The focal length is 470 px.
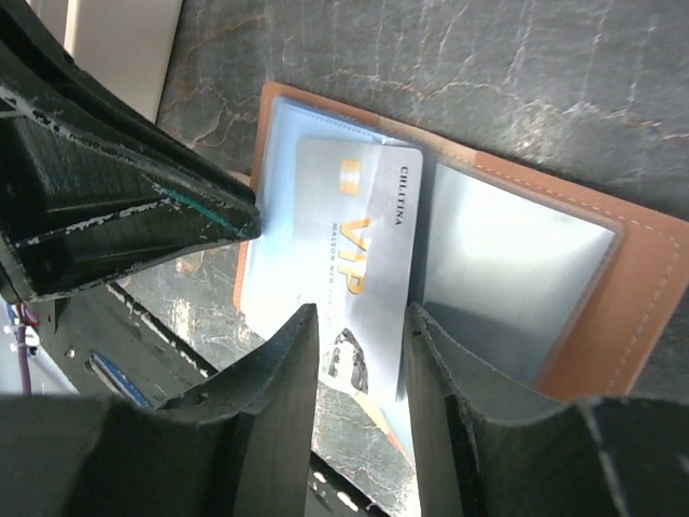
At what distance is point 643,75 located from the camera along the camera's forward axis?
107mm

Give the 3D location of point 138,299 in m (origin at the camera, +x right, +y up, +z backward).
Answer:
(-0.131, -0.026, -0.301)

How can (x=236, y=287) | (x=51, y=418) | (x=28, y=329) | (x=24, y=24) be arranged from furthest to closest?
(x=28, y=329)
(x=236, y=287)
(x=24, y=24)
(x=51, y=418)

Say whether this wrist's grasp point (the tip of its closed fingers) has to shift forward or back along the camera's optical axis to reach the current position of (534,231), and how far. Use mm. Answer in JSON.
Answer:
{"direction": "back", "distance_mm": 23}

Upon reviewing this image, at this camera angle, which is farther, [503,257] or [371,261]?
[371,261]

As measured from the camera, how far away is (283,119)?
0.577 ft

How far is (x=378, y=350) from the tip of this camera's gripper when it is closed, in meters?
0.018

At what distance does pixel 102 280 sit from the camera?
16.4 cm

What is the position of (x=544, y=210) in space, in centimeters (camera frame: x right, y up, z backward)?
(5.4, 1.3, -12.4)

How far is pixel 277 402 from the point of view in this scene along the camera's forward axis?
80 millimetres

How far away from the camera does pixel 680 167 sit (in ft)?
0.345

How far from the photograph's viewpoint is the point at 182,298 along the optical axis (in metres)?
0.264

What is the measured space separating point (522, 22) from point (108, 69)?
0.601ft

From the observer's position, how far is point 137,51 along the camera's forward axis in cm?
22.1

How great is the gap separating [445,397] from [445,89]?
10.1cm

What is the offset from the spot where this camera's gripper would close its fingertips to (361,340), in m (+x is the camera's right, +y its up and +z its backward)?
(0.001, -0.011, -0.013)

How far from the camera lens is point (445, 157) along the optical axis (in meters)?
0.143

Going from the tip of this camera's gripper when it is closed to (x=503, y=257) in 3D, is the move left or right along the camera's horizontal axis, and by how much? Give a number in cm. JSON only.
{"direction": "right", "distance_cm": 4.1}

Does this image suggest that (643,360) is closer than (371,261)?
Yes

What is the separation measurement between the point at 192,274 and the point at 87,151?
119mm

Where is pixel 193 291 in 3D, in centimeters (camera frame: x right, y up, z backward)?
(-8.1, -1.8, -25.5)

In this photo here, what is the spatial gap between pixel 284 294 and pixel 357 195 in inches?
2.16

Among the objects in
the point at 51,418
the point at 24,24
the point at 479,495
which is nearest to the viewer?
the point at 51,418

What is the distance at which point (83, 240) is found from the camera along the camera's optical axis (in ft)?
0.522

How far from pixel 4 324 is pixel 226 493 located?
570 mm

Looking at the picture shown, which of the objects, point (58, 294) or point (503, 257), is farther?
point (58, 294)
